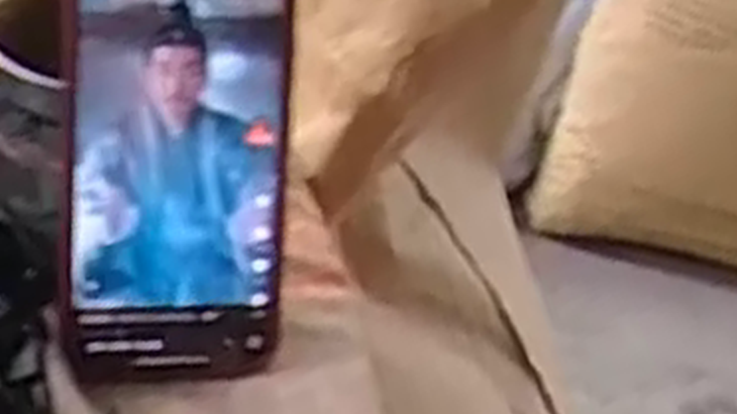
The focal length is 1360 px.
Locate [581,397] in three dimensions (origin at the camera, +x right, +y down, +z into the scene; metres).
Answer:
(0.228, 0.204, 1.508)

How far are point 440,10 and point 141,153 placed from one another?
0.496 feet

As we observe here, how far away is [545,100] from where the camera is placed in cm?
157.0

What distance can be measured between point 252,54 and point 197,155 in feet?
0.126

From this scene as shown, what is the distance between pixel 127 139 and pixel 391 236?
381 millimetres

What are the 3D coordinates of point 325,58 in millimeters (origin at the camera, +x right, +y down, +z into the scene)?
(-18, -64, 583)

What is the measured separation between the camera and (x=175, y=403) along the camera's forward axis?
44.4cm

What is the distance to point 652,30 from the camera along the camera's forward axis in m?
1.396

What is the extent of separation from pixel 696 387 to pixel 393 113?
3.365 feet

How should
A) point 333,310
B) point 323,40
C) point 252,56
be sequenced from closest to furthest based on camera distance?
point 252,56, point 333,310, point 323,40

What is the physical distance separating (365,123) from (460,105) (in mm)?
334

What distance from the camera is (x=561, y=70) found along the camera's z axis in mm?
1555

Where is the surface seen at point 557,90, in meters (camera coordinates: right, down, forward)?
(0.211, -0.132, 1.544)

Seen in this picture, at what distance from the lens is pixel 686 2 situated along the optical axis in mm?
1358

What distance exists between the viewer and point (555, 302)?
5.177 ft

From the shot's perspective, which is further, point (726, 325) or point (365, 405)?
point (726, 325)

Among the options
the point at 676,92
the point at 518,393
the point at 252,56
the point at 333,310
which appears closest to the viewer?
the point at 252,56

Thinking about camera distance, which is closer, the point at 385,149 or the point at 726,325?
the point at 385,149

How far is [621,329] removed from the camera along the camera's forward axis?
1559 millimetres

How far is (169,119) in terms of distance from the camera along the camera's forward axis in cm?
44.2

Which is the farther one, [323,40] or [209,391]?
[323,40]

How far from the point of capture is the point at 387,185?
2.633ft

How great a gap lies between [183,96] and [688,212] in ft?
3.792
